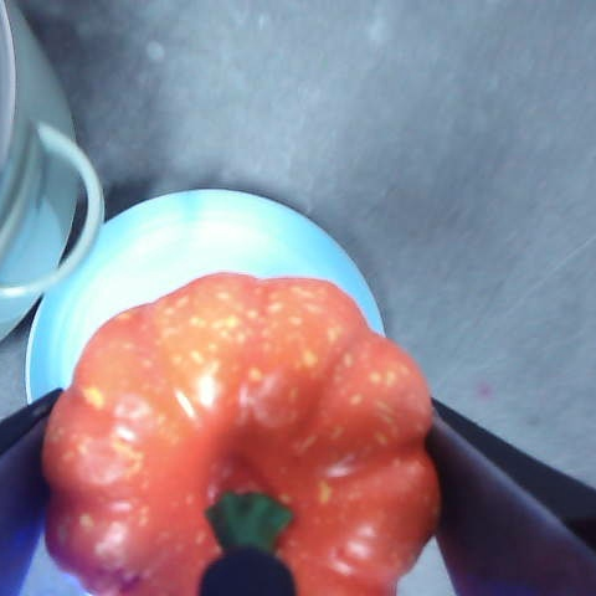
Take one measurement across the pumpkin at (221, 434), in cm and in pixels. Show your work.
True span ≈ 6.9 cm
Endpoints: (46, 434), (426, 434)
Span in the image = 426 − 46 = 380 px
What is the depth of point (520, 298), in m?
0.360
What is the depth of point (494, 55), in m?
0.374
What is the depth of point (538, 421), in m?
0.354
